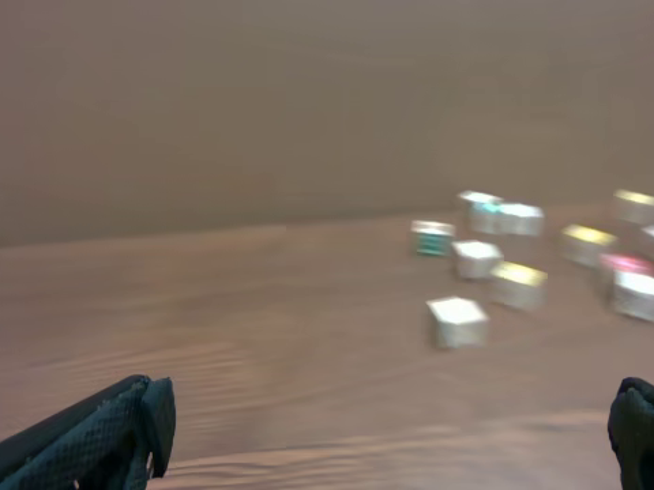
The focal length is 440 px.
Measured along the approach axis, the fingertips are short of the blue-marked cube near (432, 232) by 15.6 inches.
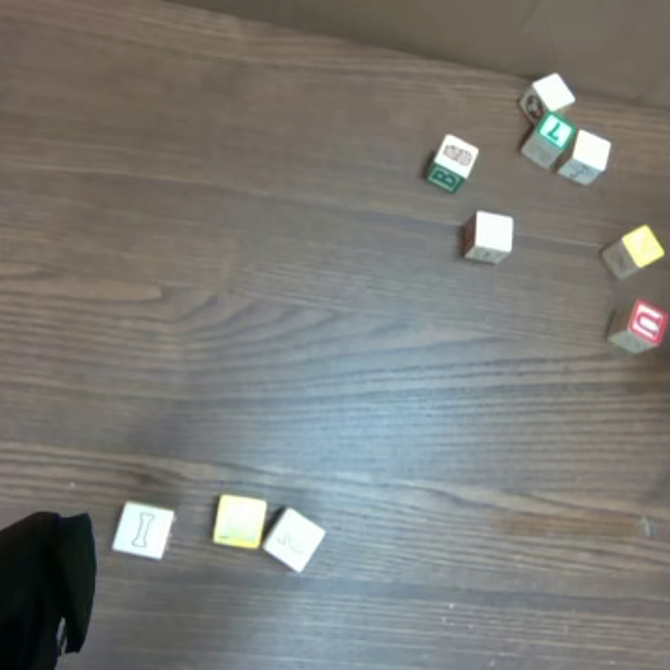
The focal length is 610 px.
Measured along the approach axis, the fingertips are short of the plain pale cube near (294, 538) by 8.8 inches.
